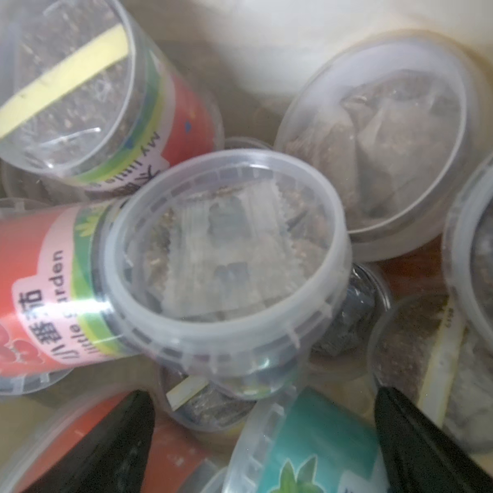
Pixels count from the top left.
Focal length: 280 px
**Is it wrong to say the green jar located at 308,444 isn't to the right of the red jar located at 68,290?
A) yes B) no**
A

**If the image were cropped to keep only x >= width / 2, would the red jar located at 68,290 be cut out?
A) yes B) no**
A

